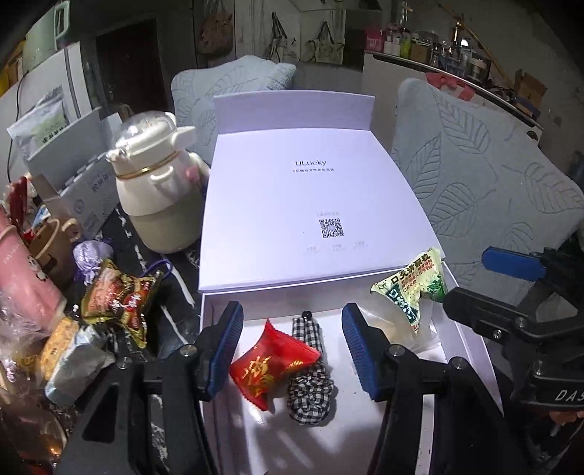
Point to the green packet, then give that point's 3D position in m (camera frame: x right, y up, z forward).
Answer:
[412, 286], at (0.096, -0.038, 0.159)

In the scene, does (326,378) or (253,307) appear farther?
(253,307)

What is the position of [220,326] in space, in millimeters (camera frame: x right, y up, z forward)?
(-31, -39, 91)

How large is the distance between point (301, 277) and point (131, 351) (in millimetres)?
194

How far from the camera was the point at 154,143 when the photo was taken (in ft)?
0.55

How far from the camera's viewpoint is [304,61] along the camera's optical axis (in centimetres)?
159.0

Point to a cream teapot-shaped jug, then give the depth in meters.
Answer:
[154,193], 0.186 meters

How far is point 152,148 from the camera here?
6.59 inches

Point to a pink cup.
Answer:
(18, 278)

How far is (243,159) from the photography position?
24.2 centimetres

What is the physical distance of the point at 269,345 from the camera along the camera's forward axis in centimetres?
15.0

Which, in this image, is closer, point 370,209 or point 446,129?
point 370,209

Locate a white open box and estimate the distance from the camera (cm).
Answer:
(471, 352), 13.3 cm

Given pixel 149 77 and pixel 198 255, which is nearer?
pixel 198 255

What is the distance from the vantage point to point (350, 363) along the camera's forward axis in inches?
6.75

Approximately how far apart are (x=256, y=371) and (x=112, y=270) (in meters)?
0.19

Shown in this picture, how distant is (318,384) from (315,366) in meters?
0.01

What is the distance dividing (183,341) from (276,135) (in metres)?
0.26

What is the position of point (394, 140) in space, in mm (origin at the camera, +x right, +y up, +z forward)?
(189, 181, 359)

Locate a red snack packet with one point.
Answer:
(271,364)

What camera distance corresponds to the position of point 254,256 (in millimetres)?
175

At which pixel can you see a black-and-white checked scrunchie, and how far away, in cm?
(309, 381), 14.1 cm

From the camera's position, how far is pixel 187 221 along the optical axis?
23.1 centimetres
